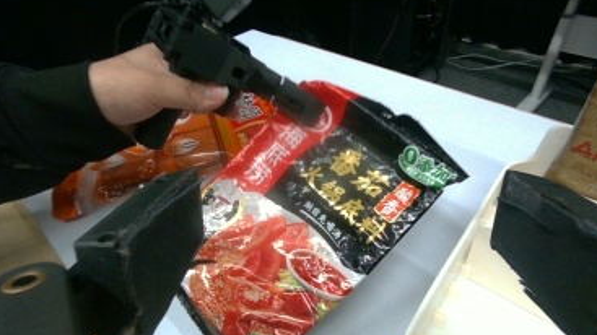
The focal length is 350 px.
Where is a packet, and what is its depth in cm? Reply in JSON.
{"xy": [327, 187], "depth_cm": 26.1}
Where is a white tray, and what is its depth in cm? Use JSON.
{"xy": [479, 326], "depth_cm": 25.1}
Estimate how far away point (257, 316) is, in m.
0.223
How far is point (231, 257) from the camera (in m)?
0.243
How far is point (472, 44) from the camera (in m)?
2.122
